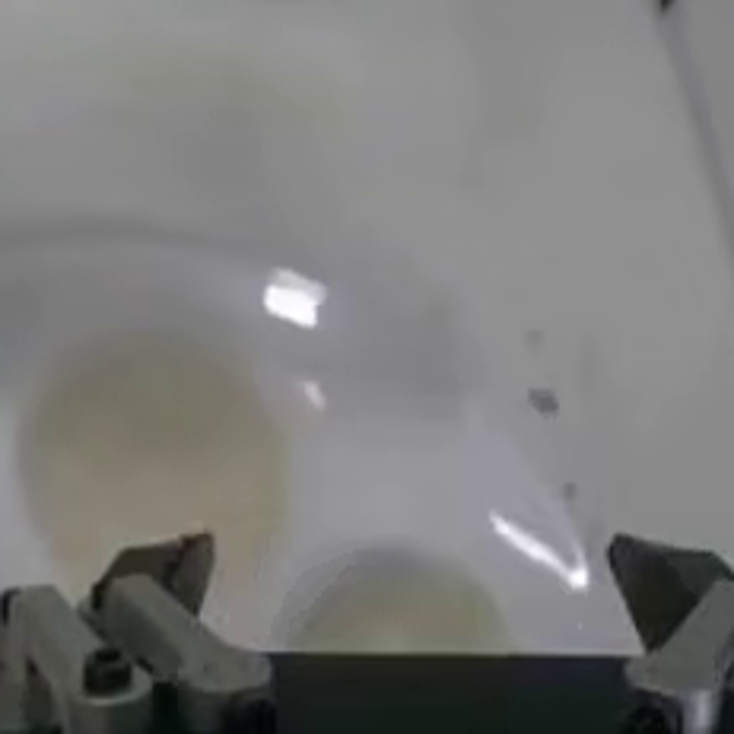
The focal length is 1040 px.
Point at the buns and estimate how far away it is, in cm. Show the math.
Position in the image: (157, 449)
Opposite edges: (19, 456), (286, 467)
Size in the image = √((286 − 19)² + (467 − 456)²) = 267 px
Physical size ≈ 8.5 cm
Depth = focal length × physical size / size in the image = 1040 × 8.5 / 267 = 33.1 cm
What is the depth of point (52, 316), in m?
0.327
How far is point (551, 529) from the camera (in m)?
0.385
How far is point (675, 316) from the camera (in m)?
0.459
